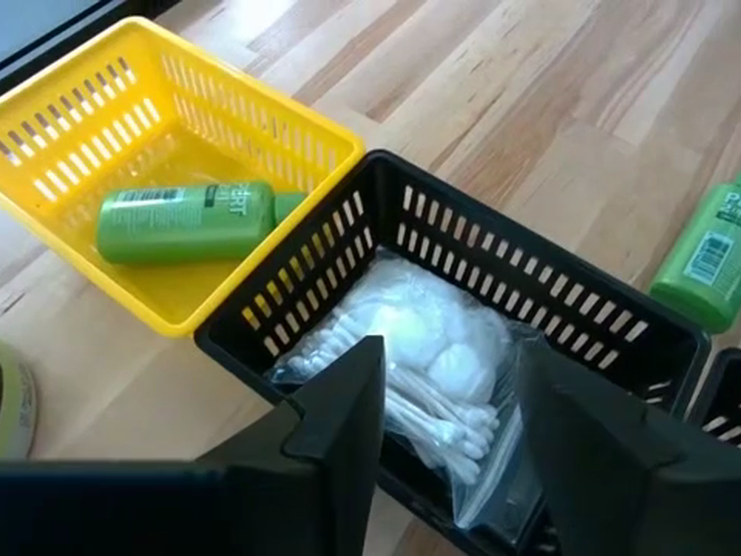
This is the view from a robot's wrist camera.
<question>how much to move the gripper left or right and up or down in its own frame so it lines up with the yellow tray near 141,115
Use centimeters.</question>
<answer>Left by 15.5 centimeters, up by 4.9 centimeters.</answer>
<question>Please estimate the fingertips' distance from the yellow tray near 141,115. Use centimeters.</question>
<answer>24.9 centimeters.</answer>
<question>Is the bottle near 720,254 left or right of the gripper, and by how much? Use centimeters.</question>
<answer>Right by 13.5 centimeters.</answer>
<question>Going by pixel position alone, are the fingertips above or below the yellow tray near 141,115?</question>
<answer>Below.</answer>
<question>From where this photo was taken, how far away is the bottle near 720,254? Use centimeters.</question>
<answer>23.1 centimeters.</answer>
